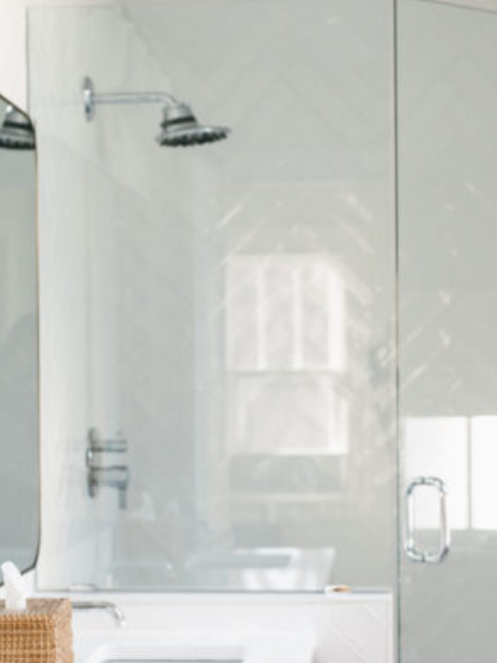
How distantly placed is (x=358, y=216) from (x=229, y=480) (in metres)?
0.60

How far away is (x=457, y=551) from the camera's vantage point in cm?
296

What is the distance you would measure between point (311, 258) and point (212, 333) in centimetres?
25

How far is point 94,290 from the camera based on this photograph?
299 centimetres

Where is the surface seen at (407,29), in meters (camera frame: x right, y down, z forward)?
(0.32, -0.60, 2.97)

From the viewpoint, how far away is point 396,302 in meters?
2.97

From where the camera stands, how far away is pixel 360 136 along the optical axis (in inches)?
118

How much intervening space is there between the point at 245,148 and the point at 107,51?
345 millimetres

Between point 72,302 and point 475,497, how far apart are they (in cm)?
93

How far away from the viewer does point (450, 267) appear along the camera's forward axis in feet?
9.83

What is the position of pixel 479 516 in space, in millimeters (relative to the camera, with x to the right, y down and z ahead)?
(481, 385, 2995)

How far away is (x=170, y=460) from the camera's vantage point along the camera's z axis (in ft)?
9.79

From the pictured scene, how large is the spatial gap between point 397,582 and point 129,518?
1.87 feet

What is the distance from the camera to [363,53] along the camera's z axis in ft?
9.77

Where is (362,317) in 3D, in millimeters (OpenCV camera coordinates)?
(232, -26, 2964)

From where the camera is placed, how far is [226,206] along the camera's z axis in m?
3.00

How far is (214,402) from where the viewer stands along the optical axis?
2975 mm

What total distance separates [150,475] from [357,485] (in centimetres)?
43
